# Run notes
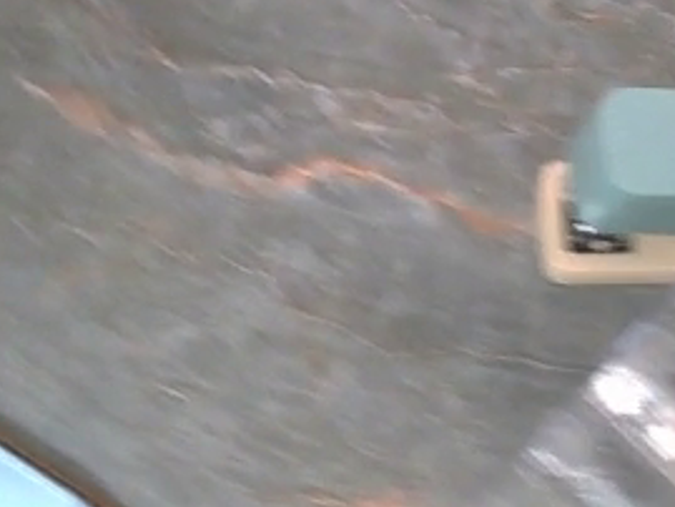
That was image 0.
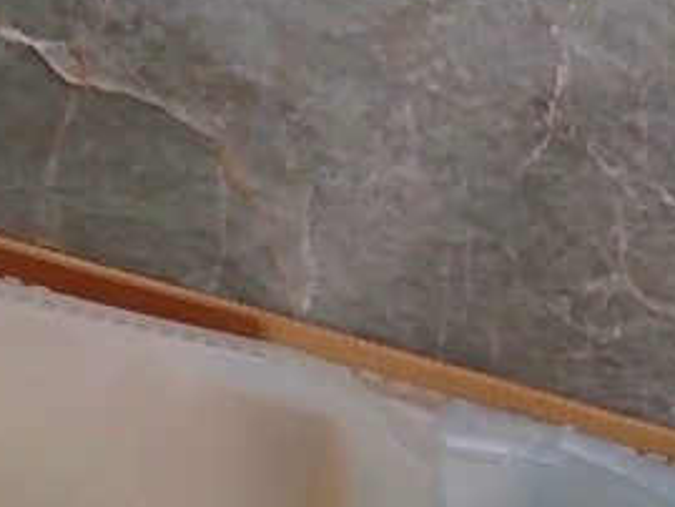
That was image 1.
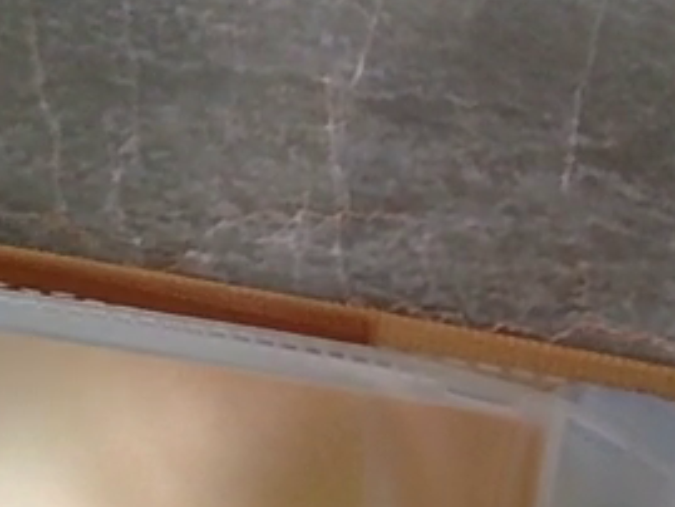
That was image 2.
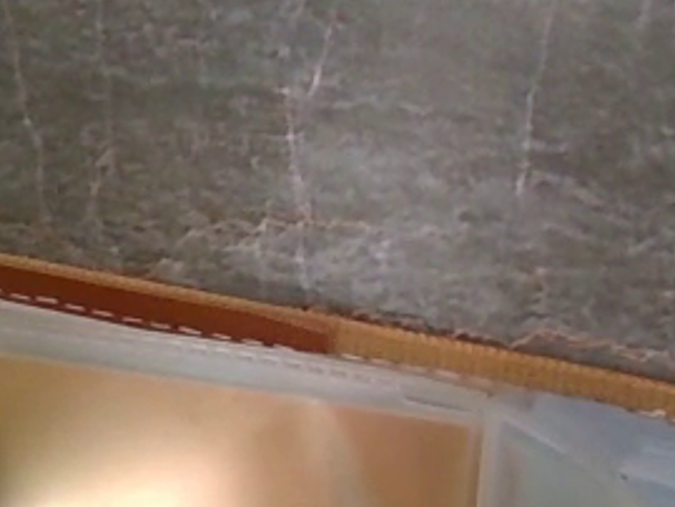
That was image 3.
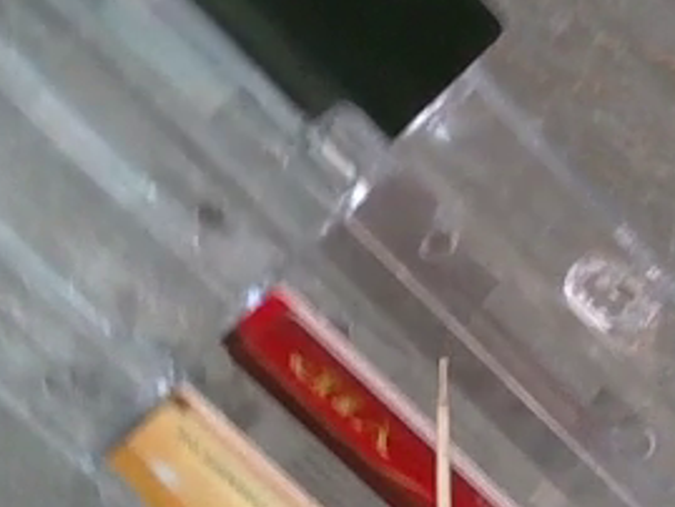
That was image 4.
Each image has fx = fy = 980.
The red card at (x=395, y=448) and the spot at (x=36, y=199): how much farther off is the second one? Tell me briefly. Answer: Looks like 5.3 cm.
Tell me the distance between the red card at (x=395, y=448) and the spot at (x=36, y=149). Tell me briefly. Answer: roughly 12.0 cm
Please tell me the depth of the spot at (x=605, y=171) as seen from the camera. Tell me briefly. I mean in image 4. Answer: 28.3 cm, roughly.
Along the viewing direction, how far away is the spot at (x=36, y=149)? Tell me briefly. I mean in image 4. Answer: I'd estimate 25.4 cm.
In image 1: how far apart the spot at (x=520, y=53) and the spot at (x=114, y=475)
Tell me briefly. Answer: They're about 5.5 cm apart.
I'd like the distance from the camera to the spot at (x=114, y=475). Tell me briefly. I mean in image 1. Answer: Maybe 9.5 cm.
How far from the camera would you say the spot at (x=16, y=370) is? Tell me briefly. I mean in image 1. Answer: The spot at (x=16, y=370) sits about 9.8 cm away.
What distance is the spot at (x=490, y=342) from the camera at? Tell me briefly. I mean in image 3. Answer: 8.7 cm or so.
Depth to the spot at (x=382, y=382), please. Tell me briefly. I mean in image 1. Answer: Approximately 9.3 cm.
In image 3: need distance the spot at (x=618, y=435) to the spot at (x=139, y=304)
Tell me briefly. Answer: The distance is about 4.6 cm.
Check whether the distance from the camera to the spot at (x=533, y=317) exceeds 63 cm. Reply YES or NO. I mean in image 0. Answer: NO
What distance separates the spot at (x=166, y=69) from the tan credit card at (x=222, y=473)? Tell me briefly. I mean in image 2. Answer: Roughly 3.7 cm in a straight line.
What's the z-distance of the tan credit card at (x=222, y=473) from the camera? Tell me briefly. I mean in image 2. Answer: Approximately 9.3 cm.
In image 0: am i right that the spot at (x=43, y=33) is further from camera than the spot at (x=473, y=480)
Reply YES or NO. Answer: YES
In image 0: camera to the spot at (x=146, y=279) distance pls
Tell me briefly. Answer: 32.1 cm from the camera.
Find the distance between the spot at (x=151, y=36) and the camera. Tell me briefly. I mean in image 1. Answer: 9.8 cm, roughly.
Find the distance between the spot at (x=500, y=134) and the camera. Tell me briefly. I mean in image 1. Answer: The camera is 9.0 cm from the spot at (x=500, y=134).
